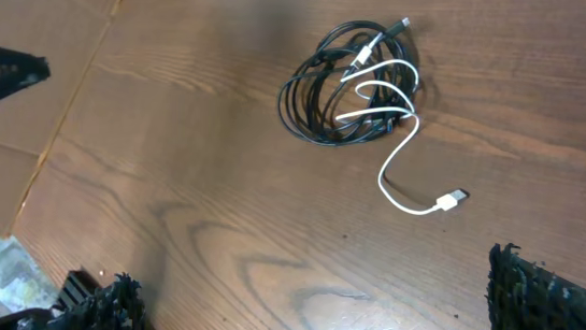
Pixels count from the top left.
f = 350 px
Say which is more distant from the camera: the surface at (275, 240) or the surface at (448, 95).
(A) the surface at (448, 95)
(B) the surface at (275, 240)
(B) the surface at (275, 240)
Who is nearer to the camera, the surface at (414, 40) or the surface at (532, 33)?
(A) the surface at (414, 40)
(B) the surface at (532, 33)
(B) the surface at (532, 33)
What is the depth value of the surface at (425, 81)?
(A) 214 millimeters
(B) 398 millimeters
(B) 398 millimeters
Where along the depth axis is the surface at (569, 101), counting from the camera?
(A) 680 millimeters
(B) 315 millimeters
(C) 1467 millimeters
(B) 315 millimeters
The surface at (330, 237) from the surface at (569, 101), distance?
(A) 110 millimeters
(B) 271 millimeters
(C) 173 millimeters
(B) 271 millimeters
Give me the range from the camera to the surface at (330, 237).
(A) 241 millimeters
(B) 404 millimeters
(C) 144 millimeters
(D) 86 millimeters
(B) 404 millimeters
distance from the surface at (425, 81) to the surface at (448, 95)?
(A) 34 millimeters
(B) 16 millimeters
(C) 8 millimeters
(A) 34 millimeters
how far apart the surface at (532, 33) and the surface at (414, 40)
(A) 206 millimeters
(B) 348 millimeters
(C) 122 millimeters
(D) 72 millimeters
(C) 122 millimeters
